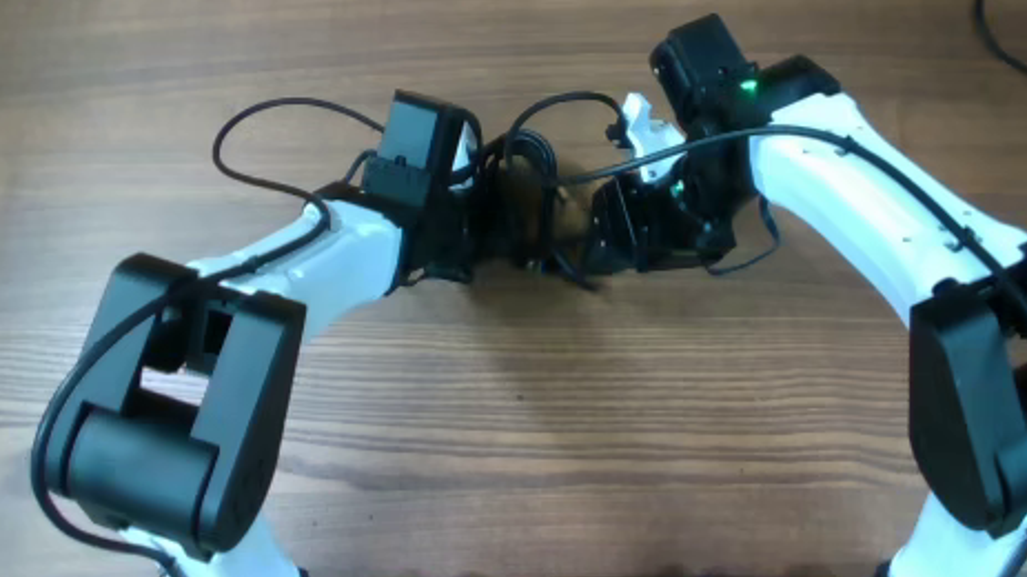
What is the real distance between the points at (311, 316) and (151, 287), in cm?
10.3
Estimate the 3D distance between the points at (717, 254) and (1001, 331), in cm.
32.9
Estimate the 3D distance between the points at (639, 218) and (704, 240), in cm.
5.9
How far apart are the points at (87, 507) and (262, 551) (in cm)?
15.9
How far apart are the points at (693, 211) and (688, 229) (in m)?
0.020
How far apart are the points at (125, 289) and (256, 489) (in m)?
0.116
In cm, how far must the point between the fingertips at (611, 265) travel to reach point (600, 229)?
5.4
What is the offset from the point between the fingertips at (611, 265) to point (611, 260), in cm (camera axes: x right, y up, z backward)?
-0.6, 0.4, 8.3
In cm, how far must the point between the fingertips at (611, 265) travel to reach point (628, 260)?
8.7
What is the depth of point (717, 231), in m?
0.799
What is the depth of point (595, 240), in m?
0.827
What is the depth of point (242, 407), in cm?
46.8
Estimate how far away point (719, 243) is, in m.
0.794
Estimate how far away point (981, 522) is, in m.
0.481
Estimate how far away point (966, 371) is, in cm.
45.5
